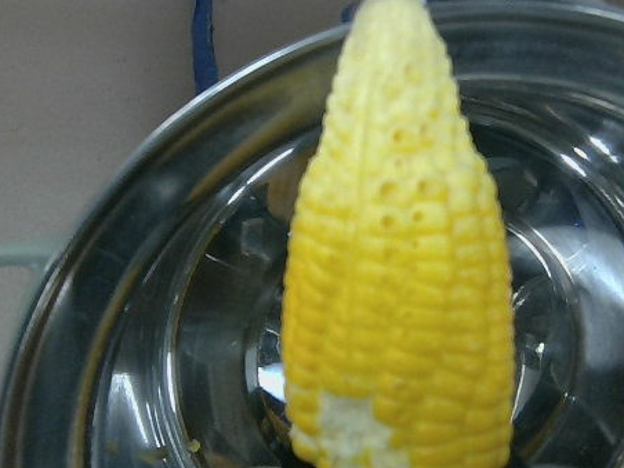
The photo places the spot at pixel (69, 425) at a depth of 16.3 cm.
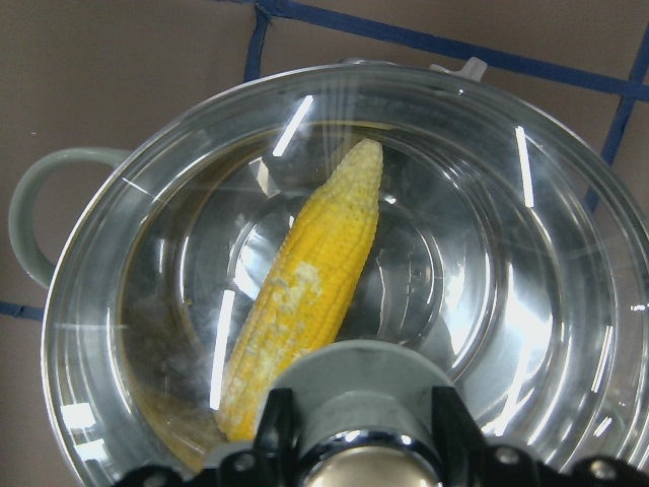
The photo places the spot at pixel (439, 353) at a depth of 29.3 cm.
